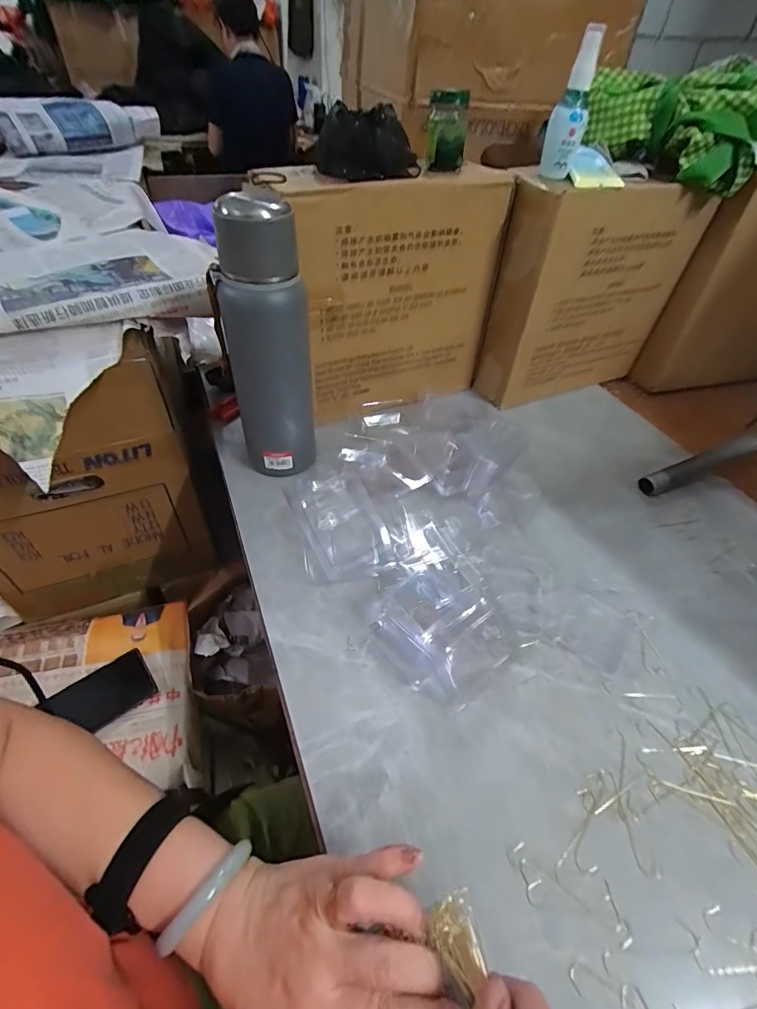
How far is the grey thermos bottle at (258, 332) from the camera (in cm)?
45.2
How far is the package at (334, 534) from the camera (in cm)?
47.5
